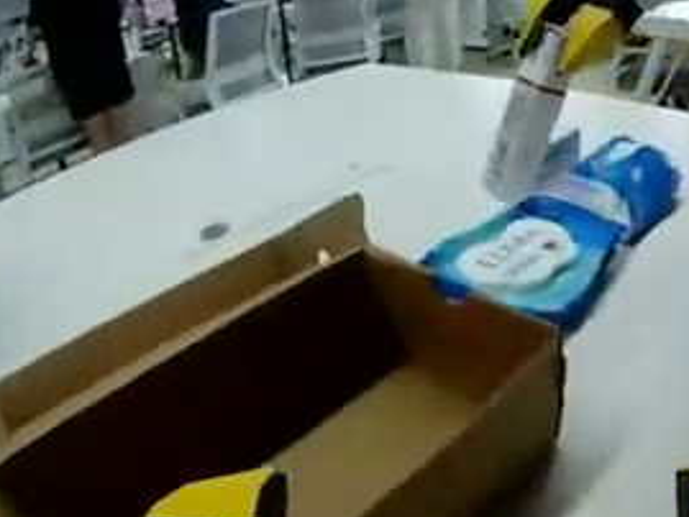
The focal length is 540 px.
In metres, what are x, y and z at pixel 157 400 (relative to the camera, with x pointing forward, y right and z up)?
(0.288, -0.109, -0.079)

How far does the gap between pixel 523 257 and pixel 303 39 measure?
10.479 feet

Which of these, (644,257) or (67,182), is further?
(67,182)

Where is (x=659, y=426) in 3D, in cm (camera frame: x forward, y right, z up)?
(27.9, 18.6, -10.7)

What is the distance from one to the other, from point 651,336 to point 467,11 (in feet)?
16.131

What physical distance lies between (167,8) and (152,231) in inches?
120.96

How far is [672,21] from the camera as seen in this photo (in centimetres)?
178.0

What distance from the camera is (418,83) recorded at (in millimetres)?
1084

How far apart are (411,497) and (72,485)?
0.195 meters

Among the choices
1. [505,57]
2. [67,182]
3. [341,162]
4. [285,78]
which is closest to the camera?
[341,162]

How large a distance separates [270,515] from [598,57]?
29.8 centimetres

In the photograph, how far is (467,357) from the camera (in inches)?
12.48

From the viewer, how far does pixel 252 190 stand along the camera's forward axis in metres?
0.711

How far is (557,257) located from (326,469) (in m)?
0.241

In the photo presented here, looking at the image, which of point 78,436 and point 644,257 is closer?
point 78,436

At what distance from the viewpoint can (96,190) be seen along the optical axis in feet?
2.813

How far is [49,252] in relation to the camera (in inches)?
26.59

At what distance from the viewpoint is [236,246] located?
1.912 ft

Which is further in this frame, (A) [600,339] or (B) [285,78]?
(B) [285,78]

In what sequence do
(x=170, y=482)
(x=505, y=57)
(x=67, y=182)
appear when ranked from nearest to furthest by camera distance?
1. (x=170, y=482)
2. (x=67, y=182)
3. (x=505, y=57)

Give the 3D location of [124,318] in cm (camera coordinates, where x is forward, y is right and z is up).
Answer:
(42.1, -18.5, -4.9)

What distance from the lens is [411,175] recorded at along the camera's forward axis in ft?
2.193

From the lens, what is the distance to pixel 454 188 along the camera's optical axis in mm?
615
